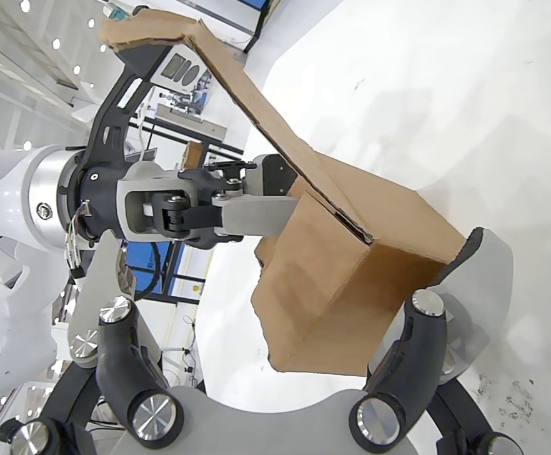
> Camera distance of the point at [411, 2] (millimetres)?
About 236 millimetres.
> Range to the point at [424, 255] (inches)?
About 4.3 inches.
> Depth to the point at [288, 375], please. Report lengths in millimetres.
About 286 millimetres.
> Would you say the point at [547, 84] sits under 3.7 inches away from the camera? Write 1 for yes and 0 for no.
0
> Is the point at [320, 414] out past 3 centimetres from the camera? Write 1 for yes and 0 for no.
1
